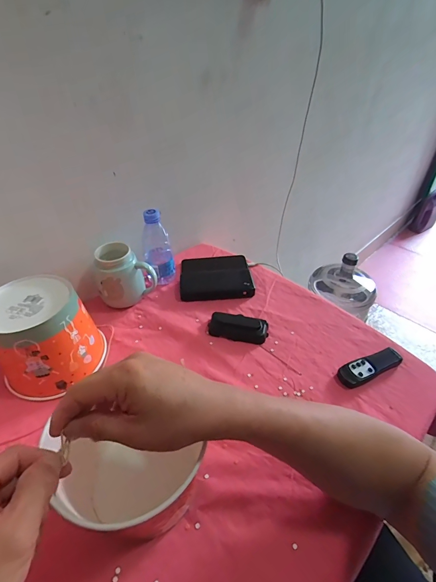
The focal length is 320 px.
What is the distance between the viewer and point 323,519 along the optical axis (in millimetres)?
370

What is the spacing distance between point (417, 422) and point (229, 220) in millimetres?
667

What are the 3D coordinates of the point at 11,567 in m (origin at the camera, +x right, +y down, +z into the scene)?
(-0.127, 0.170, 0.196)

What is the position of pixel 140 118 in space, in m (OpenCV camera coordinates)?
(-0.186, -0.412, 0.759)

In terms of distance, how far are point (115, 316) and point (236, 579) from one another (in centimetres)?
44.9

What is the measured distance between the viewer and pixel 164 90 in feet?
2.46

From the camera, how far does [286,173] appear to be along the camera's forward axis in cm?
85.7

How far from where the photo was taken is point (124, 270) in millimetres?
598

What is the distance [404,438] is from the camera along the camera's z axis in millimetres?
343

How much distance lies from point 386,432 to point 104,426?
288 mm

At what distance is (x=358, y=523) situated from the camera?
14.24 inches

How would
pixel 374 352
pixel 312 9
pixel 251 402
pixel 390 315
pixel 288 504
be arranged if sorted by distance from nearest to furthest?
pixel 251 402, pixel 288 504, pixel 374 352, pixel 312 9, pixel 390 315

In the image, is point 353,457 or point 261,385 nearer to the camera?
point 353,457

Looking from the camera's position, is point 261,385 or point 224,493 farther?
point 261,385

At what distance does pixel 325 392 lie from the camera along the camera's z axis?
0.50 m

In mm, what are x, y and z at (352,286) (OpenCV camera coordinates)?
(563, -21, 1333)

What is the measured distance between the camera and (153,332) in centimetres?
59.3

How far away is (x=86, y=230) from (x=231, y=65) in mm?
473

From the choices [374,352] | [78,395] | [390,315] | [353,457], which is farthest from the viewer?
[390,315]

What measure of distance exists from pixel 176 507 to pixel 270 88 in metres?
0.83

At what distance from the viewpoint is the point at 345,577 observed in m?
0.34

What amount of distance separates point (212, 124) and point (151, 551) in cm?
82.1

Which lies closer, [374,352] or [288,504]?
[288,504]
